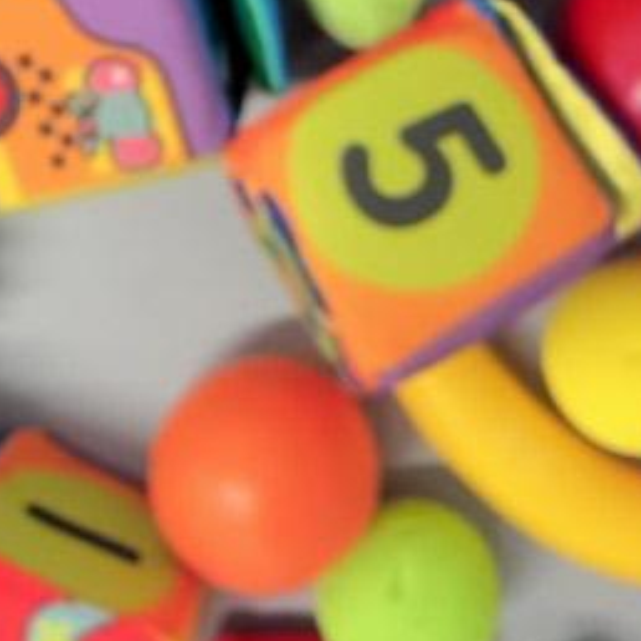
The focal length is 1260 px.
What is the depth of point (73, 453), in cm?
43.7
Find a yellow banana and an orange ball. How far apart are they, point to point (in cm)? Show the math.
Yellow banana: at (592, 503), depth ≈ 40.2 cm
Orange ball: at (264, 473), depth ≈ 36.8 cm
Difference in the image plane ≈ 10.4 cm
Depth difference = 40.2 - 36.8 = 3.4 cm
Straight-line distance = √(difference in the image plane² + depth difference²) = √(10.4² + 3.4²) = 10.9 cm
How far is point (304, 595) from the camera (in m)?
0.452
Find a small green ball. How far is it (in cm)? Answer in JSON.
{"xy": [411, 595], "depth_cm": 39.0}
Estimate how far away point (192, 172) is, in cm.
40.9
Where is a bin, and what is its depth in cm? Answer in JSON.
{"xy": [145, 304], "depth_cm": 42.1}
